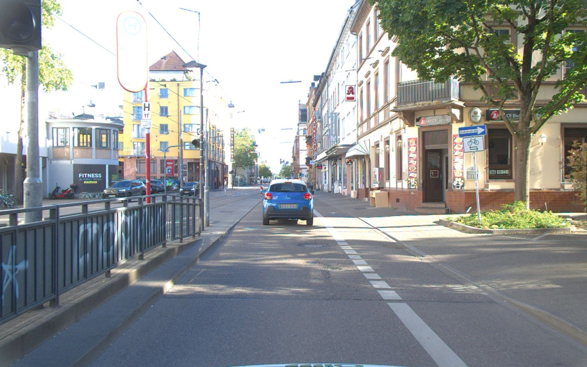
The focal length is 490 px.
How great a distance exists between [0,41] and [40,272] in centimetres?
199

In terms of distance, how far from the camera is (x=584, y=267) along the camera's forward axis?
845cm

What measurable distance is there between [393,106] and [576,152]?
16016 mm

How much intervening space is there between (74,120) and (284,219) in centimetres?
3307

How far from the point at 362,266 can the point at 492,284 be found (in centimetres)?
241

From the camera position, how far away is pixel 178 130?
262 ft

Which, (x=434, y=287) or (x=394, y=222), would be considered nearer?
(x=434, y=287)

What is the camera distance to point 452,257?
1020 centimetres

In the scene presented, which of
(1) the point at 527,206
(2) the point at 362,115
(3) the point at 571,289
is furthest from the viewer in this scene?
(2) the point at 362,115

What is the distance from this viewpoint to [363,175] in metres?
35.3

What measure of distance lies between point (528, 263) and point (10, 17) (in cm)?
855

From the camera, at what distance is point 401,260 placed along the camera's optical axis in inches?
392

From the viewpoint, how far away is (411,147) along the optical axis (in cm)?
2142

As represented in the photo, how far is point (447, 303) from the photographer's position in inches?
252

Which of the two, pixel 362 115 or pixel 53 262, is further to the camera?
pixel 362 115

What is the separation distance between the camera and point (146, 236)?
7.81 m

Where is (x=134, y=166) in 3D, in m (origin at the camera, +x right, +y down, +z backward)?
(-26.37, -2.20, -79.62)

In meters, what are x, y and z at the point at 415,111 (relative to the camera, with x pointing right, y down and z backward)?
(5.00, -2.81, -20.97)

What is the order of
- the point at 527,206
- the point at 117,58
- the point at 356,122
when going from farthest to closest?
the point at 356,122, the point at 527,206, the point at 117,58

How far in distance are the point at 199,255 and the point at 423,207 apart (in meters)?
13.4

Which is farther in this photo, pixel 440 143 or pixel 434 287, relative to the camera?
pixel 440 143

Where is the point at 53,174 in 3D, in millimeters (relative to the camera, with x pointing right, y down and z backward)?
(-21294, -528, -42935)

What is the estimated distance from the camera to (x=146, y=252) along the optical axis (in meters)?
7.80
